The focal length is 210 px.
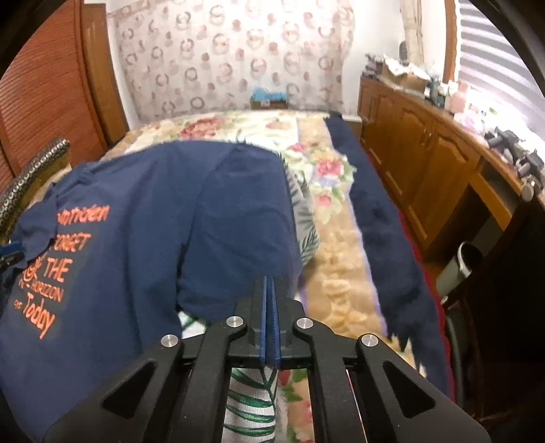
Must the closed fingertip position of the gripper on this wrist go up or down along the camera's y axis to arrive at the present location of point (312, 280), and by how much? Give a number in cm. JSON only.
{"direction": "down", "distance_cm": 7.8}

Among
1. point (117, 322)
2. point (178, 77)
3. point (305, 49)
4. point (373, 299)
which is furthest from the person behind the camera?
point (178, 77)

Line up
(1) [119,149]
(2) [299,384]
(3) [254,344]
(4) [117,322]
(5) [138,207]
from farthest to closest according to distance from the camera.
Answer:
(1) [119,149], (2) [299,384], (5) [138,207], (4) [117,322], (3) [254,344]

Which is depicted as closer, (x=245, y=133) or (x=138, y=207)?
(x=138, y=207)

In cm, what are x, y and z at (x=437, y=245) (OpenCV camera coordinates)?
(93.3, 10.8, 86.3)

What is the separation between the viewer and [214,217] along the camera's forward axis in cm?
17.7

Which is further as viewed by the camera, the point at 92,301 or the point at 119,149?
the point at 119,149

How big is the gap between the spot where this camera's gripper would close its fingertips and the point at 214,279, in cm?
3.8

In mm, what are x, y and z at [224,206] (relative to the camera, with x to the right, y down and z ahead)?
(-38, -17, 186)

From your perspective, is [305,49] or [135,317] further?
[305,49]

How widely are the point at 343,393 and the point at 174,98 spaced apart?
2301 mm

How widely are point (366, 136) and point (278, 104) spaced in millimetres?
853

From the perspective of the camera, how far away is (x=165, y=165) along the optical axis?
252 millimetres

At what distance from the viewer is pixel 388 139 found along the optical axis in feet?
4.19

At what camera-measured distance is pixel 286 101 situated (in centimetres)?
158.9

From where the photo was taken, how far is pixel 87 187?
24.7cm

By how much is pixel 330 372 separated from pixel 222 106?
7.028 feet

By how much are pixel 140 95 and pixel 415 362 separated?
2.65 m

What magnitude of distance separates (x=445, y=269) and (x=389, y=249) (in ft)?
2.55

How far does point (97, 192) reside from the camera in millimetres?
235

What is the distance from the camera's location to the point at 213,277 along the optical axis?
138 mm

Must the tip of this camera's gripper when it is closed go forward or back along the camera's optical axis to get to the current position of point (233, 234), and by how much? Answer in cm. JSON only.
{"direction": "forward", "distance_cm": 3.6}

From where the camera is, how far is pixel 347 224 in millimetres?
525

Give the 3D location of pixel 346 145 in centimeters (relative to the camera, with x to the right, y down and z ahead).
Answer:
(36.4, -36.5, 85.9)

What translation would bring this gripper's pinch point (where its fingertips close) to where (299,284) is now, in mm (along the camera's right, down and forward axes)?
(67, 83, 289)

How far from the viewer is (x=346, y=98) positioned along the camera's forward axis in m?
1.65

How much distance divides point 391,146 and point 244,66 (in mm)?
1421
